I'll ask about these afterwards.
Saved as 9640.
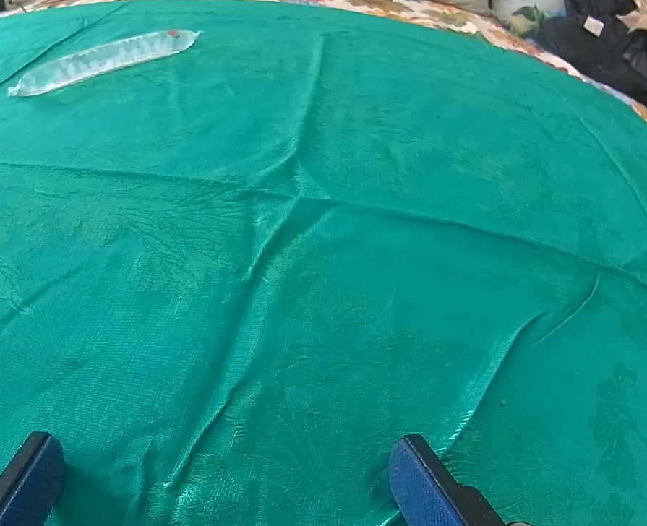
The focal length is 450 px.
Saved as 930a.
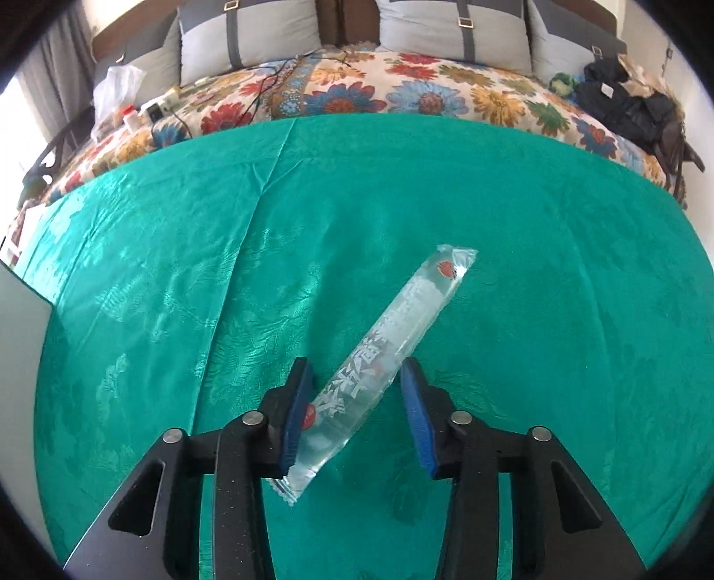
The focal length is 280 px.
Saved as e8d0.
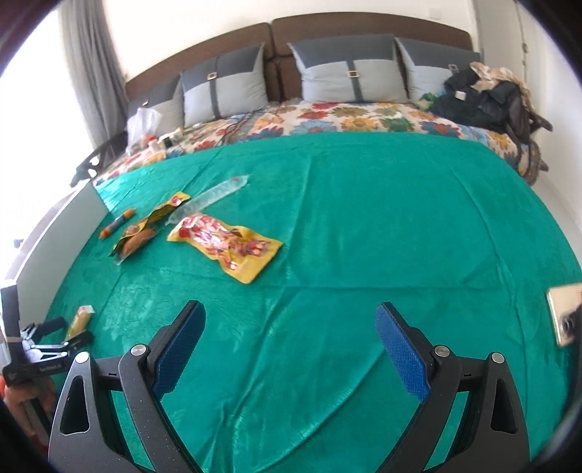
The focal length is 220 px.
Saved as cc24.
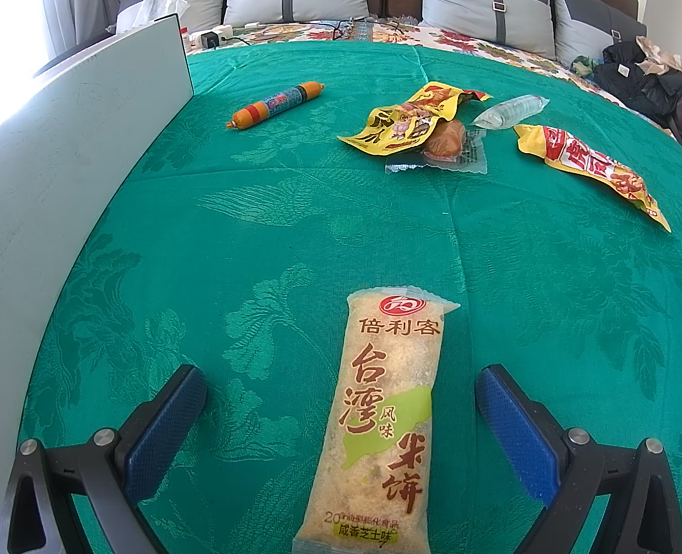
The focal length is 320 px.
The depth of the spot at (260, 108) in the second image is 18.1 inches.
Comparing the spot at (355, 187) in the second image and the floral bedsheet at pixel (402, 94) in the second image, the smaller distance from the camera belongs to the spot at (355, 187) in the second image.
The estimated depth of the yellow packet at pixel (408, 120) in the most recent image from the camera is 7.4 inches.
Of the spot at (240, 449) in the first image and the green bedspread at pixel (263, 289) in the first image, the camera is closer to the spot at (240, 449) in the first image.
